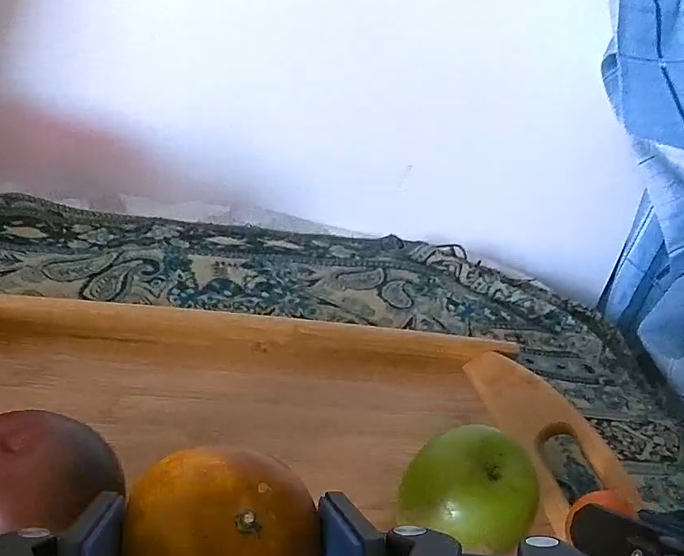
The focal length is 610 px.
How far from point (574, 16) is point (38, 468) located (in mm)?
647

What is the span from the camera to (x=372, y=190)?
24.94 inches

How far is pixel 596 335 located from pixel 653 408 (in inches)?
3.66

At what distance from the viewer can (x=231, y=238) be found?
0.510 meters

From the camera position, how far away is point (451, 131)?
24.50 inches

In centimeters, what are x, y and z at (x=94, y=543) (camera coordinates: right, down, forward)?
(-4.5, 4.9, 9.8)

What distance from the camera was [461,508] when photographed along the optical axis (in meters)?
0.210

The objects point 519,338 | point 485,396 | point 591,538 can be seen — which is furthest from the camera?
point 519,338

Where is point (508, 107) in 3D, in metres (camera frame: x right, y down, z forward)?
(0.184, -0.185, 0.621)

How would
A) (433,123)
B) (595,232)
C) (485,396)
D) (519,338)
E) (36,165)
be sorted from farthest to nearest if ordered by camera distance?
1. (595,232)
2. (433,123)
3. (36,165)
4. (519,338)
5. (485,396)

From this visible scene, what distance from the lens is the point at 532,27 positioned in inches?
22.88

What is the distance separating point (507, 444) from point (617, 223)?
583mm

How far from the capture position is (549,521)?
0.914 ft

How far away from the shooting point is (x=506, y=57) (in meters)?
0.593

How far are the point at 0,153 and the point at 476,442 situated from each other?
50.8cm

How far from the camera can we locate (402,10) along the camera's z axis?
0.551 metres

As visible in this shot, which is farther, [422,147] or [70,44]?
[422,147]

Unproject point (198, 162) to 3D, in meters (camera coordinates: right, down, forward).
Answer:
(-0.137, -0.115, 0.573)

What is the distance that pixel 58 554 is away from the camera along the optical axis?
0.089m

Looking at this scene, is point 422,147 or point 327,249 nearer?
point 327,249

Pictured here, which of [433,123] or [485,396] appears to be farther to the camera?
[433,123]

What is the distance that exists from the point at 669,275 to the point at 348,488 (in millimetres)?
569

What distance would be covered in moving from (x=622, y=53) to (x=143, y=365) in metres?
0.552
